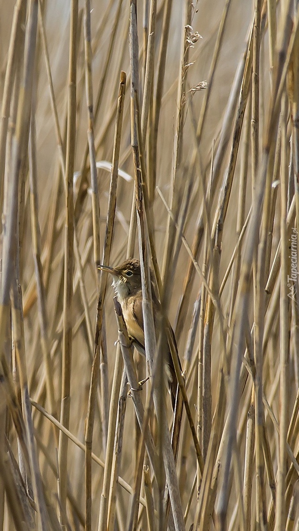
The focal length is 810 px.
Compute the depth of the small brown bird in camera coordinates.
0.602 metres
